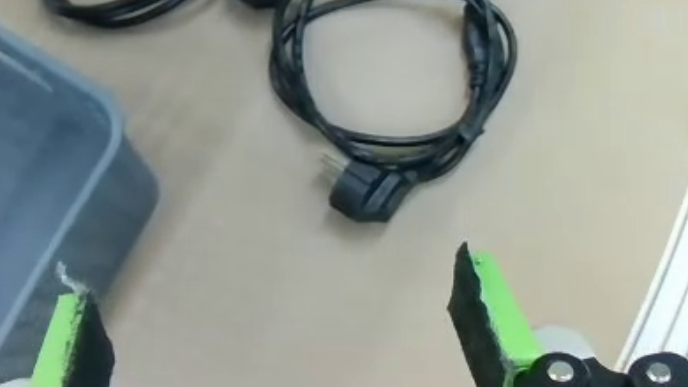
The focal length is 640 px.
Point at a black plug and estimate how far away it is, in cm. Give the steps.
Position in the image: (367, 191)
Endpoints: (355, 219), (370, 164)
Span in the image = sqrt((370 - 355)**2 + (219 - 164)**2) = 57 px
True span ~ 3.2 cm
Distance = focal length * true span / span in the image = 640 * 3.2 / 57 = 35.9 cm
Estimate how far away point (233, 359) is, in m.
0.368
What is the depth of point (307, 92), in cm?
40.0
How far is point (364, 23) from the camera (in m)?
0.428
